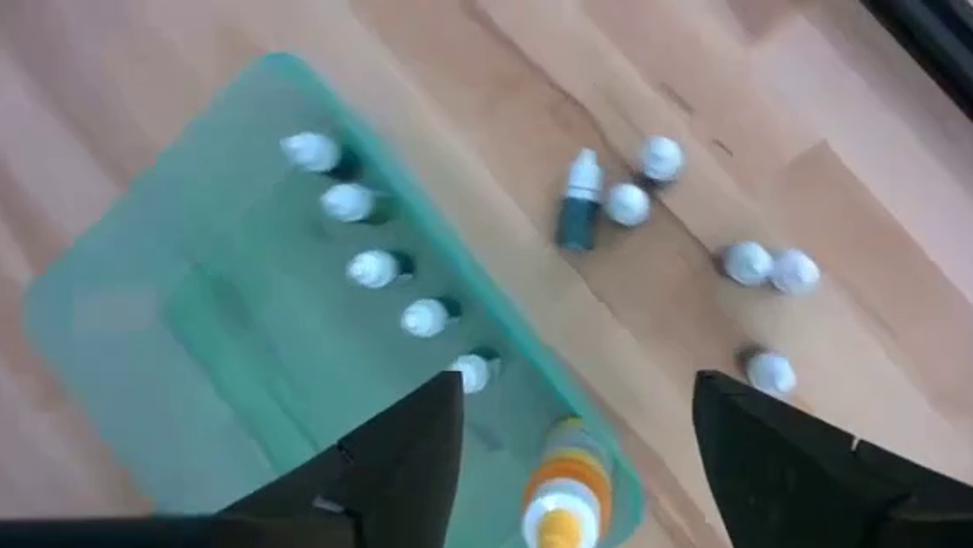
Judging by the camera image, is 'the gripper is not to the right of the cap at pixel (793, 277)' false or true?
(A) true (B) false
A
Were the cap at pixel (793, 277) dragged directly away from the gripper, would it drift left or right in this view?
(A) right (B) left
A
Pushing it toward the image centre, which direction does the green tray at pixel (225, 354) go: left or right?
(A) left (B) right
B
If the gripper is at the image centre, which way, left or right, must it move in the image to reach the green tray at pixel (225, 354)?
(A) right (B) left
B
